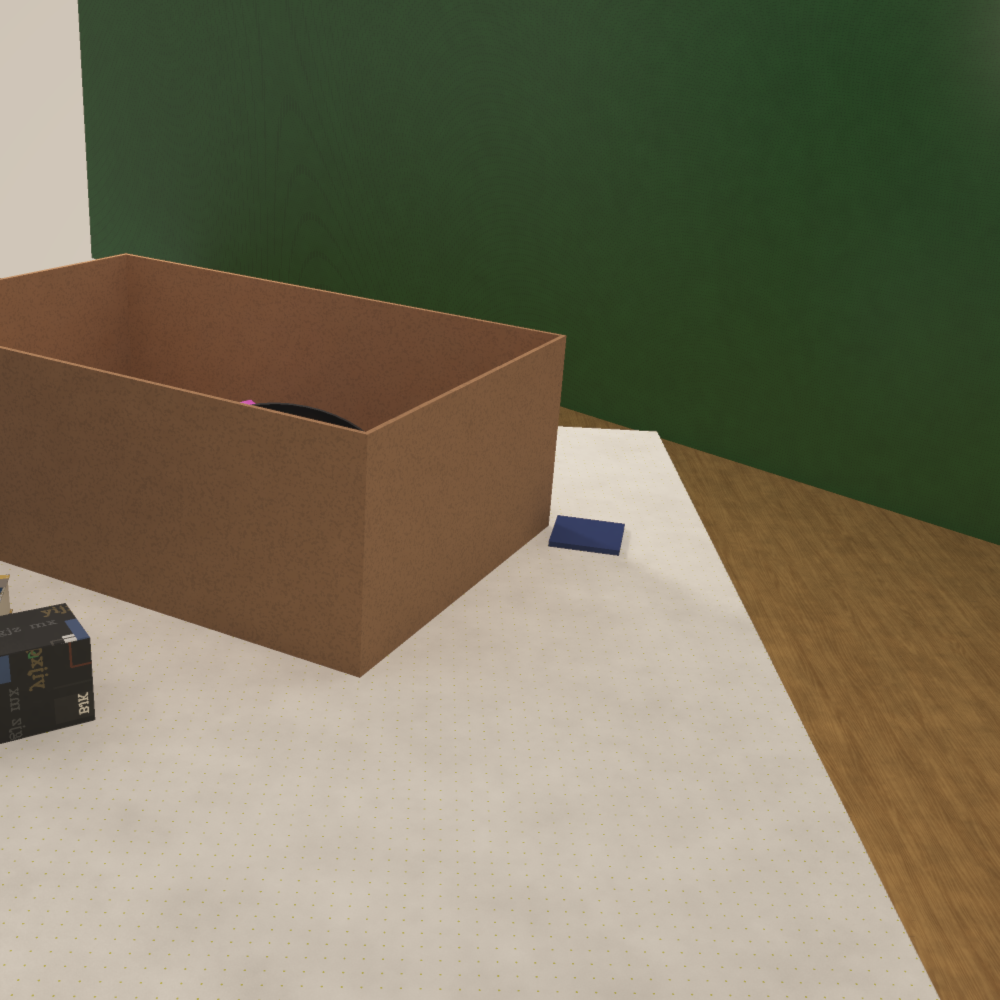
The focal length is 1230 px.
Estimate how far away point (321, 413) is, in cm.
133.4
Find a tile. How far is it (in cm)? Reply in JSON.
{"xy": [587, 535], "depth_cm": 135.4}
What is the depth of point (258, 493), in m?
1.037
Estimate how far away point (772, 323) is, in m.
3.874
